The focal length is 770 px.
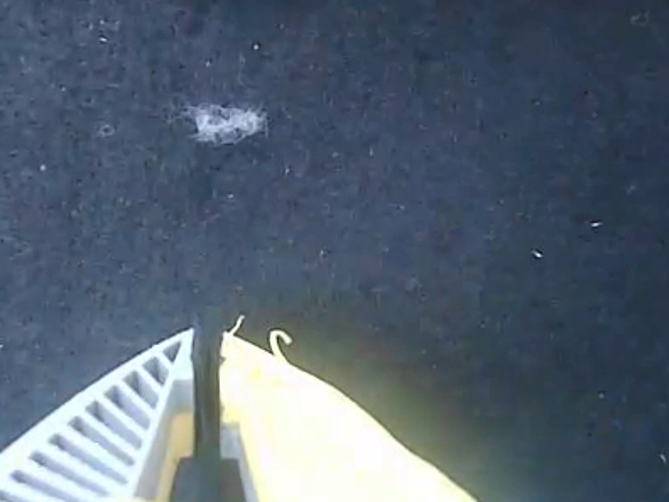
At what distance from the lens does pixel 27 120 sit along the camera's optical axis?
5.84 inches

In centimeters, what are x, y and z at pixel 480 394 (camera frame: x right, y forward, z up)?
(2.7, 14.8, -2.7)

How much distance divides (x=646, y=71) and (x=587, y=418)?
7.0 centimetres

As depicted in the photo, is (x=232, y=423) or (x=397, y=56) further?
(x=397, y=56)

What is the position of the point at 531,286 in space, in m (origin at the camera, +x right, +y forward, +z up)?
(0.038, 0.152, -0.007)

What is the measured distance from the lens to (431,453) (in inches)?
5.76

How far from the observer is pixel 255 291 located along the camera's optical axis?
14.8 cm

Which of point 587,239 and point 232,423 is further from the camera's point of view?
point 587,239

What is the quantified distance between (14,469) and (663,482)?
0.376 ft

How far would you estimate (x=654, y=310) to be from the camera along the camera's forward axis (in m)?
0.152

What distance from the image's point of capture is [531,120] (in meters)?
0.156

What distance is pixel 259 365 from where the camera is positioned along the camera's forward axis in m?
0.120

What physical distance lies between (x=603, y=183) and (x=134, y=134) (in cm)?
9.4

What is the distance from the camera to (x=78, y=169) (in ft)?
0.490

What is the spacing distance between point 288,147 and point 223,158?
0.043ft

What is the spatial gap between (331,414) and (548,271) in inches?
2.53

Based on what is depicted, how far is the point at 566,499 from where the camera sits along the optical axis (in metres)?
0.146

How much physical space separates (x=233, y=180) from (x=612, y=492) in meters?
0.091

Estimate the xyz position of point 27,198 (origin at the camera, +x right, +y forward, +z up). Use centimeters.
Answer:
(-6.1, 14.8, 1.0)

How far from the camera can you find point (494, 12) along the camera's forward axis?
0.159m
